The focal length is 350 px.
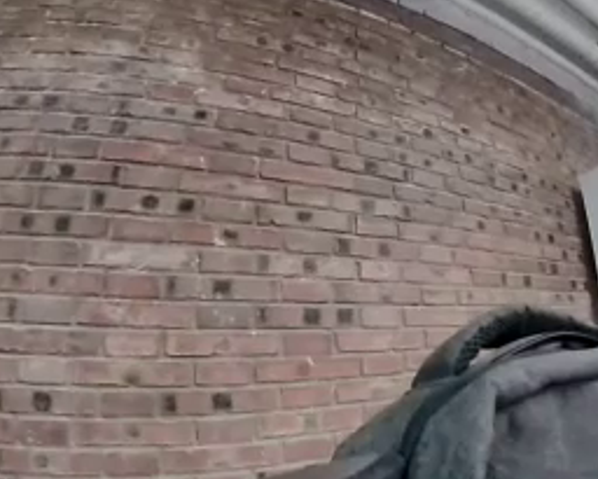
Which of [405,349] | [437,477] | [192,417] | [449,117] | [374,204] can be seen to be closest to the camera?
[437,477]

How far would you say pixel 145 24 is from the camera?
976 mm

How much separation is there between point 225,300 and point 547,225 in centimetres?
116.7

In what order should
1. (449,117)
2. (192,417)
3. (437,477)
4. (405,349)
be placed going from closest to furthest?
1. (437,477)
2. (192,417)
3. (405,349)
4. (449,117)

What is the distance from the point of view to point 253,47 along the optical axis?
1034 mm

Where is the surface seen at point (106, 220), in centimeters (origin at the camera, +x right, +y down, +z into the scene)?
(-42.3, -4.6, 79.4)

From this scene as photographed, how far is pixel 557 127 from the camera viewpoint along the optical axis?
136.0 cm

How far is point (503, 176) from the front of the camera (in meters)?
1.14

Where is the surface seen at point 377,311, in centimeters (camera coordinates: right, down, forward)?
(19.0, 18.2, 86.0)

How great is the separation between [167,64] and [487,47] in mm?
1327

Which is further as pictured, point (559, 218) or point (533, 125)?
point (533, 125)

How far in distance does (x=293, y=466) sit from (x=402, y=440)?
0.74 metres

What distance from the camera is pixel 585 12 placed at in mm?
1061

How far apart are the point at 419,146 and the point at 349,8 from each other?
1.991ft

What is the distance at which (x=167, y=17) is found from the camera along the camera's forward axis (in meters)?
1.00

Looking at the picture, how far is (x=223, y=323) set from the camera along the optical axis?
777 mm

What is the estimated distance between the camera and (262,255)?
84.4 cm

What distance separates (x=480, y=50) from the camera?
4.469 feet

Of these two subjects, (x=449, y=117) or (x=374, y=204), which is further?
(x=449, y=117)

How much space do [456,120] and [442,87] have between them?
14.8 cm

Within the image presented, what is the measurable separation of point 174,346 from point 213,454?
0.23 meters

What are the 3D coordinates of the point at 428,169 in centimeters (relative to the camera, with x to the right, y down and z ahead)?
(39.2, -22.9, 105.0)
